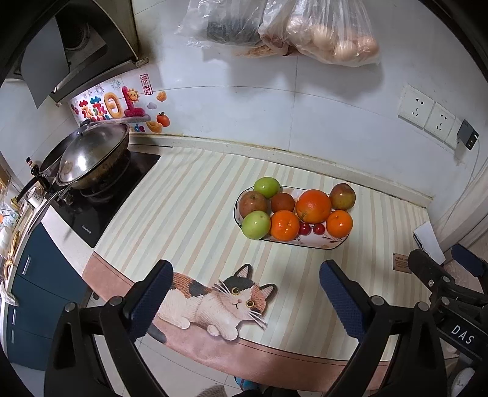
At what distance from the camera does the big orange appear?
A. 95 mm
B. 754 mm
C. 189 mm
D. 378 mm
D
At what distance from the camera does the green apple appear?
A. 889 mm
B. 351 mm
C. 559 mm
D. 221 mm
B
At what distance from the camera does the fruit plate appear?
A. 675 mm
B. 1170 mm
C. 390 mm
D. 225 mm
C
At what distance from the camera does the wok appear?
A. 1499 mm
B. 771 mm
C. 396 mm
C
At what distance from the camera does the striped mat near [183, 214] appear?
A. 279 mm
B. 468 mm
B
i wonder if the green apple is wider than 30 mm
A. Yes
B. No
A
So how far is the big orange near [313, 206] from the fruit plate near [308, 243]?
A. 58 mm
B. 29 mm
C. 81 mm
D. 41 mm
C
